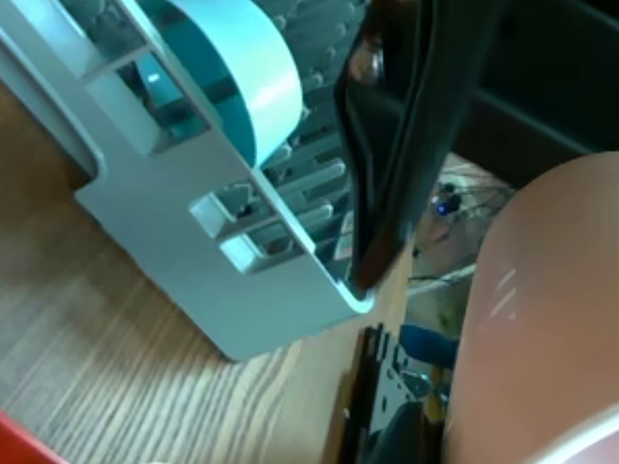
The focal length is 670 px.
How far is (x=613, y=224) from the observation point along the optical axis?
8.4 cm

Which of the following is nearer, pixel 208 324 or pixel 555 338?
pixel 555 338

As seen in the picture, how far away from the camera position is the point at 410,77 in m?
0.129

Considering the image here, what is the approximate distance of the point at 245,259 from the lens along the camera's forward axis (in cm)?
42.7

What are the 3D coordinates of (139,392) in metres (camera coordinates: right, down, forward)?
(-0.093, 0.090, 0.413)

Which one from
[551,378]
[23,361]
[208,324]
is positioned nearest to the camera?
[551,378]

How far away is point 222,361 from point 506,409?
42.5 cm

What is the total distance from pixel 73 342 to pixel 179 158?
111 millimetres

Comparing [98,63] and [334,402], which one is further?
[334,402]

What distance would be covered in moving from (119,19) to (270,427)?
293mm

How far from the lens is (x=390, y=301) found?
732 mm

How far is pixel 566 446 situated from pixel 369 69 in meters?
0.102

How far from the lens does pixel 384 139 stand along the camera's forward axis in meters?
0.127

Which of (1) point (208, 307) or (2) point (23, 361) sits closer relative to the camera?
(2) point (23, 361)

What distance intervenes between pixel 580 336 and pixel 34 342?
0.345m

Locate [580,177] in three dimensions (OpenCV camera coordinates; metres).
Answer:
(0.047, -0.009, 0.111)

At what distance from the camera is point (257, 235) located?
416mm

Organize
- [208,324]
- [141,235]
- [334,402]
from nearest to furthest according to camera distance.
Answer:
[141,235], [208,324], [334,402]

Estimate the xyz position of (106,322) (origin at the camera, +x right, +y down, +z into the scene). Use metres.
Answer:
(-0.110, 0.050, 0.409)

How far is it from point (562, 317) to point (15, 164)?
370mm

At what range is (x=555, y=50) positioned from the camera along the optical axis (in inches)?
5.38

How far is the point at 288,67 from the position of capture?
1.263 ft

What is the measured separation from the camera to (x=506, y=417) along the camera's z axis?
0.065 m
